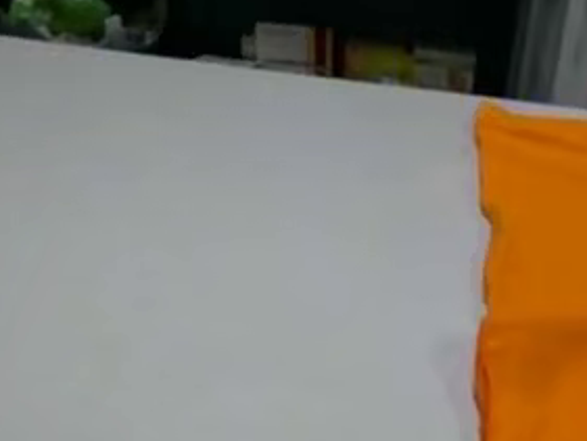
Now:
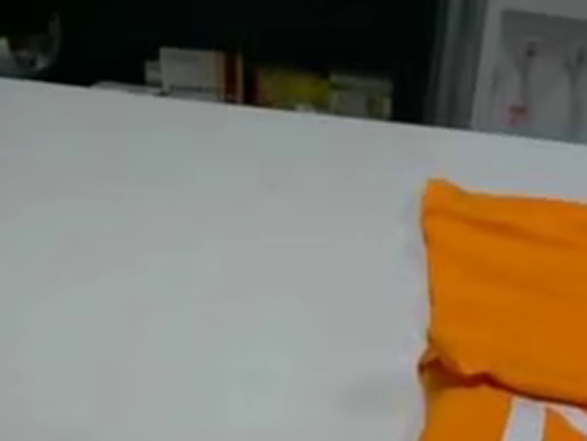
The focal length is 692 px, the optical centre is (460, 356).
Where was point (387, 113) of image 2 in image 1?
[469, 88]
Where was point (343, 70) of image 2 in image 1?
[427, 43]
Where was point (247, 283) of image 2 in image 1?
[362, 235]
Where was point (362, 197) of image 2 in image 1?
[457, 164]
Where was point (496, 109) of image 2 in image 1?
[577, 84]
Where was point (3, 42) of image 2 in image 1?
[116, 19]
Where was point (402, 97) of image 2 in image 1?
[484, 71]
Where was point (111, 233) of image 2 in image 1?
[246, 190]
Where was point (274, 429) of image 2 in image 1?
[391, 352]
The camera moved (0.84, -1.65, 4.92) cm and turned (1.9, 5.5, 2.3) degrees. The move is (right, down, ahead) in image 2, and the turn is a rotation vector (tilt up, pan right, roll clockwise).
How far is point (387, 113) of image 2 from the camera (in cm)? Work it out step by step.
In image 1: (469, 88)
Lens distortion: small
Corrected for the turn = (469, 88) rotated by (-1.9, -5.5, -2.3) degrees = (393, 114)
Disparity in x = 393 - 387 = 6 px, too small to triangulate
Depth: about 161.1 cm
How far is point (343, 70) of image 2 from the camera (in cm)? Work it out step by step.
In image 1: (427, 43)
Lens distortion: small
Corrected for the turn = (427, 43) rotated by (-1.9, -5.5, -2.3) degrees = (349, 70)
Disparity in x = 349 - 343 = 6 px, too small to triangulate
Depth: about 162.3 cm
